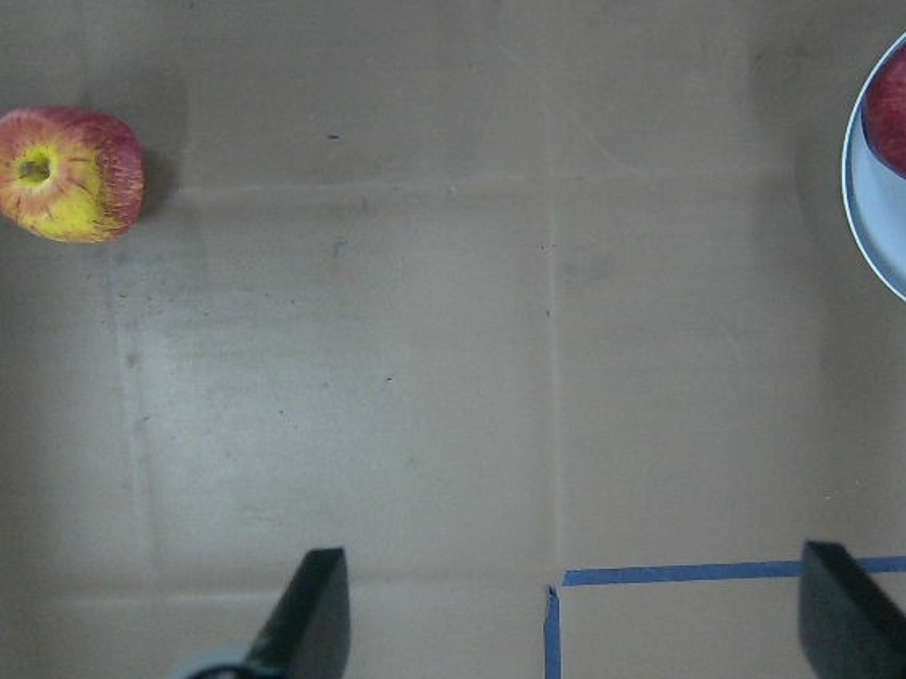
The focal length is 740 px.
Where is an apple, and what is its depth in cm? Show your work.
Pixel: (69, 173)
Edge pixels: (72, 109), (72, 242)
Size in the image = 242 − 109 = 133 px
Real size ≈ 6.5 cm
Depth = focal length × real size ÷ size in the image = 740 × 6.5 ÷ 133 = 36.2 cm
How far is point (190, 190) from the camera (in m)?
0.41
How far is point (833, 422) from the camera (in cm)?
43.6
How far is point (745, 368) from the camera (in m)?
0.43
